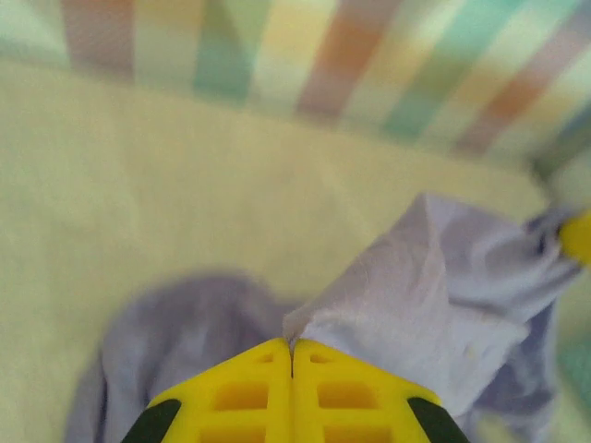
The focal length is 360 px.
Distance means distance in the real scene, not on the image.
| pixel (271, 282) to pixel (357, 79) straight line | 0.385 m |
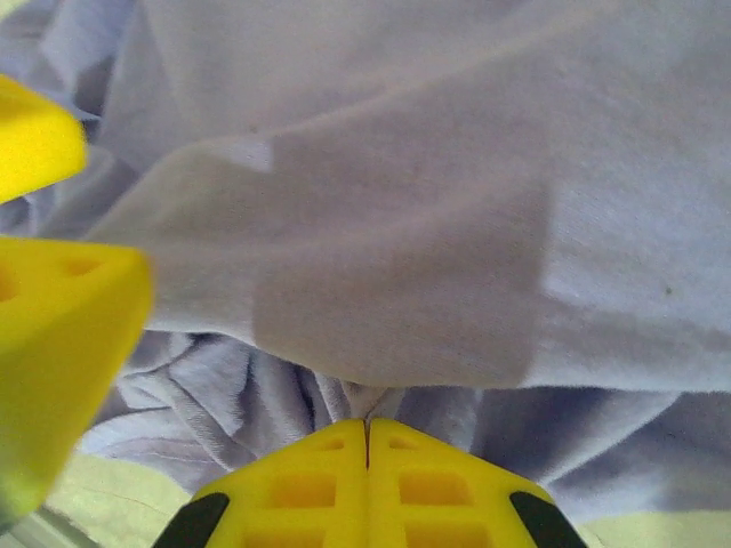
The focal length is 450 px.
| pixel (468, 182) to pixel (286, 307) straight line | 0.052 m |
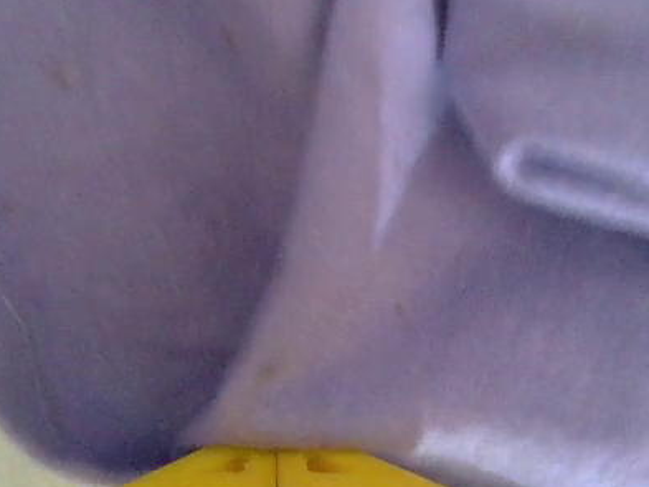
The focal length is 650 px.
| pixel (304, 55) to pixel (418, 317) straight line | 0.038 m |
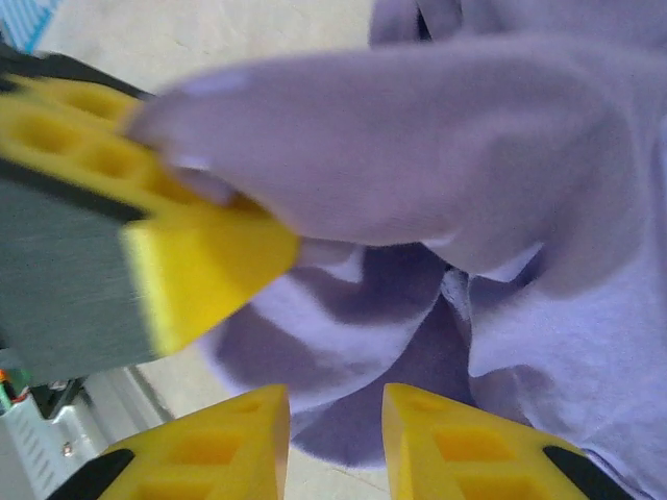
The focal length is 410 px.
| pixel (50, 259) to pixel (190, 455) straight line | 0.042 m |
